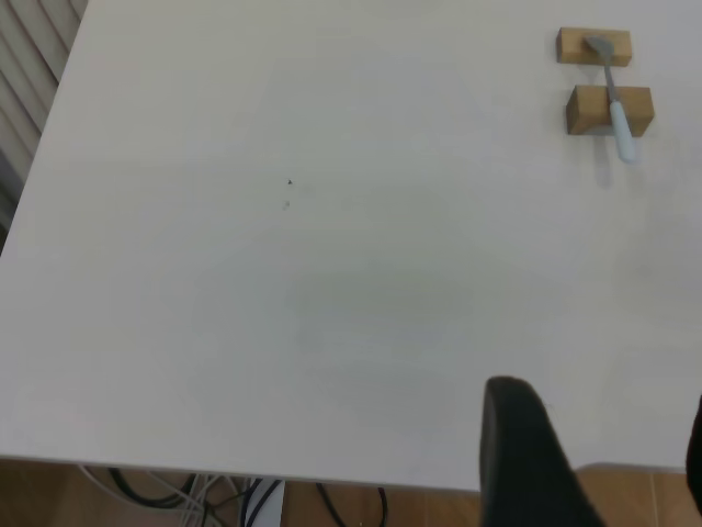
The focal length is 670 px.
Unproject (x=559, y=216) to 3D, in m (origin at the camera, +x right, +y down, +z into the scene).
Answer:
(0.158, -0.043, 0.530)

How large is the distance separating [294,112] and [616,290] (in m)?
0.297

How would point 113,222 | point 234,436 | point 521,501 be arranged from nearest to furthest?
point 521,501
point 234,436
point 113,222

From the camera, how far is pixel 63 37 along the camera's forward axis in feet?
2.416

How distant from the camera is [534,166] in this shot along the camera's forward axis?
0.551 meters

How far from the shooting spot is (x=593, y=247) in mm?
517

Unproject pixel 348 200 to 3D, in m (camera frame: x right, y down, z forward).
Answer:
(-0.008, -0.057, 0.536)

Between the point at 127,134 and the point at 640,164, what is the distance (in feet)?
1.384

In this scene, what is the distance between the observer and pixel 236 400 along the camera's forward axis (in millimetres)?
465

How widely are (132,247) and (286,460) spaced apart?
20.3 centimetres

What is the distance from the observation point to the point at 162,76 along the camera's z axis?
23.26 inches

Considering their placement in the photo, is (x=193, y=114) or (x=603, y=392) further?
(x=193, y=114)

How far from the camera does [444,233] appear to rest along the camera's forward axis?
20.59 inches

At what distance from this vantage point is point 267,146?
21.98 inches

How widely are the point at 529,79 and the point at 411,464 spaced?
34.8cm

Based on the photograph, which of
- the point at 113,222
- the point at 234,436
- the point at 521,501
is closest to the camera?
the point at 521,501

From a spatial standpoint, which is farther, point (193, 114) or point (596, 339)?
point (193, 114)

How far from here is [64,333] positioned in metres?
0.487

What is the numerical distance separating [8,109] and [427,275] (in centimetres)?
48.2

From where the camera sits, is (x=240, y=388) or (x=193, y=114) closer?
(x=240, y=388)

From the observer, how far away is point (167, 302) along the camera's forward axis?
49.7 cm

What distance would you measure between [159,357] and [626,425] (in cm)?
32.6

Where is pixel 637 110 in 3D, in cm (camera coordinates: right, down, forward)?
(22.3, -12.9, 54.1)
